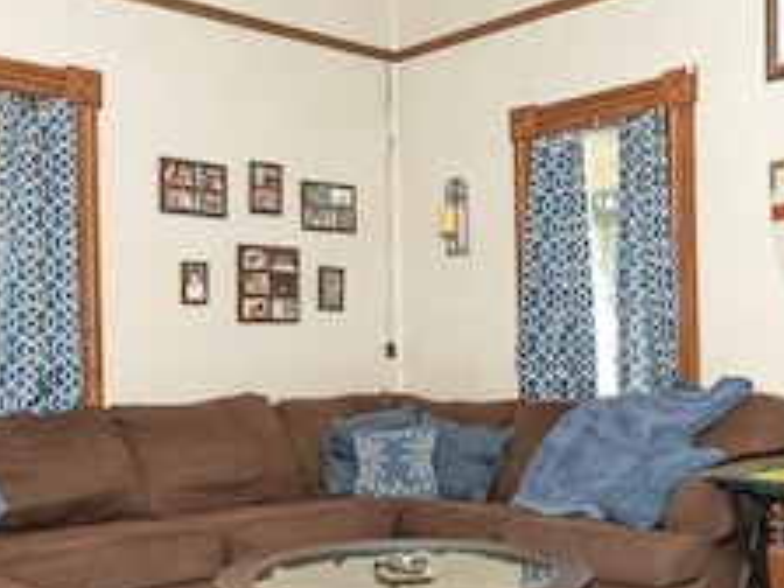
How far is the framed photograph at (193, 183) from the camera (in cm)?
516.8
